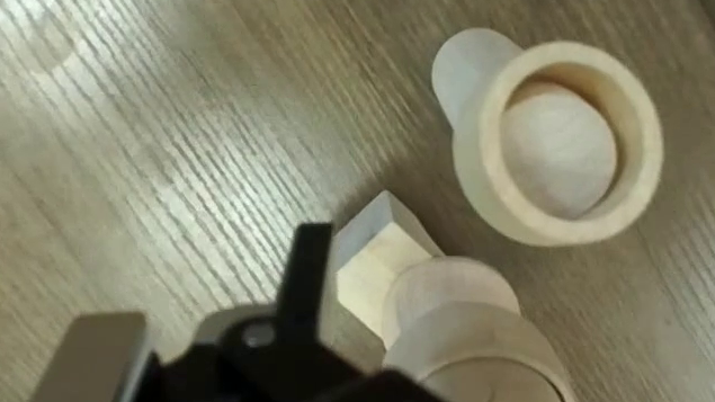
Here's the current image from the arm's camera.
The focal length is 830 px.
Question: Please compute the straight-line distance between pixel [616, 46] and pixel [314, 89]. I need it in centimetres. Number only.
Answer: 9.6

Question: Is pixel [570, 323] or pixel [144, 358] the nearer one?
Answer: pixel [144, 358]

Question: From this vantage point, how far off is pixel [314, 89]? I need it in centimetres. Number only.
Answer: 25.8

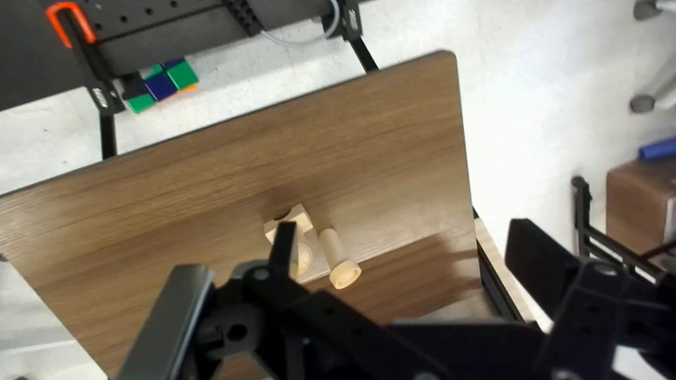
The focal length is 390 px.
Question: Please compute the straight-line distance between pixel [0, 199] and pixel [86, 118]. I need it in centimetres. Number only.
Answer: 88.8

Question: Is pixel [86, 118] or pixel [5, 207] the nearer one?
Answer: pixel [5, 207]

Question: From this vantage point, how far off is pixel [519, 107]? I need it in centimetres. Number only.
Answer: 148.7

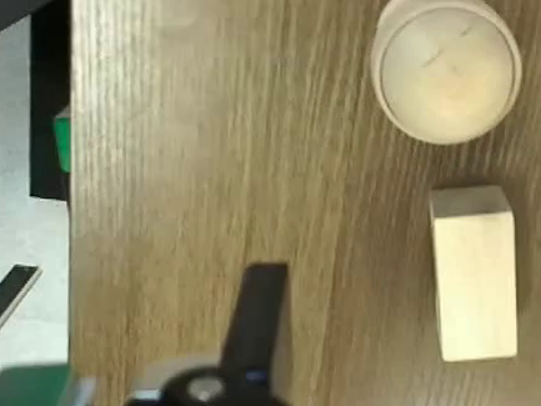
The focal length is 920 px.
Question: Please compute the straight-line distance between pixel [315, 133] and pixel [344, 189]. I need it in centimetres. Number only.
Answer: 2.6

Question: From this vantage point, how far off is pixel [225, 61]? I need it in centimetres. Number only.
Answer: 35.1

